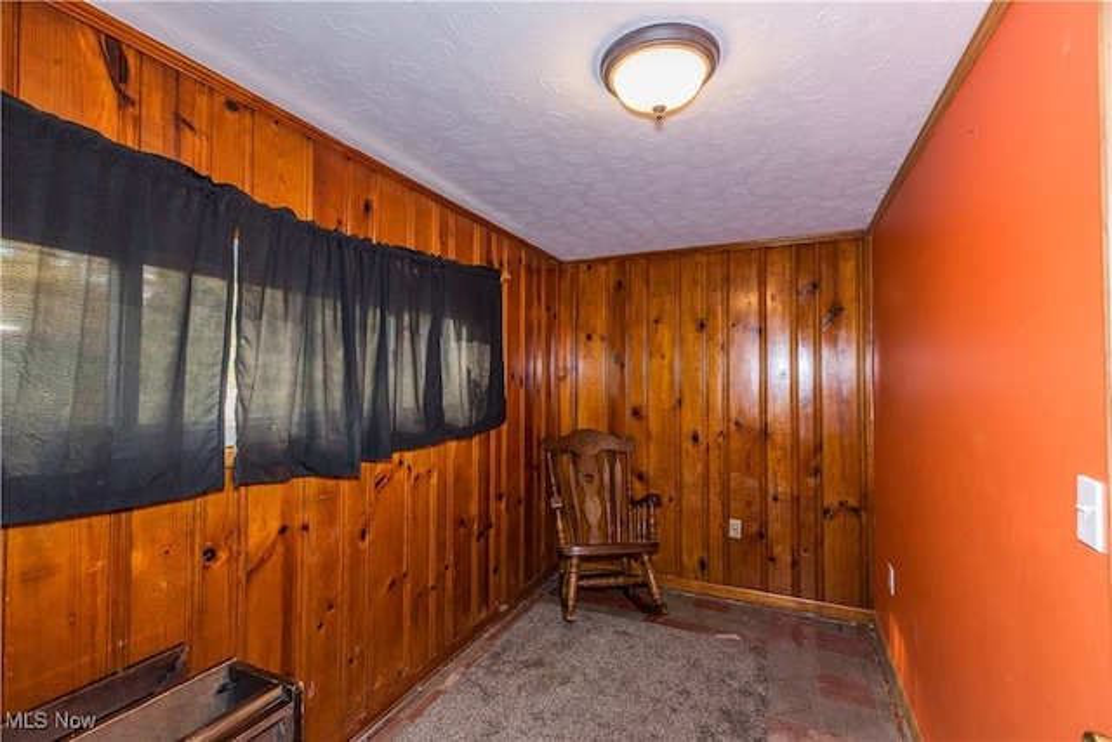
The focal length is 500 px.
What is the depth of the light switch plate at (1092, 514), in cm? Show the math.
Edges: (1089, 477), (1091, 548)
Actual size ≈ 12.5 cm
Size in the image = sqrt((1091 - 1089)^2 + (548 - 477)^2) = 71 px
Depth = focal length * actual size / size in the image = 500 * 12.5 / 71 = 88.0 cm
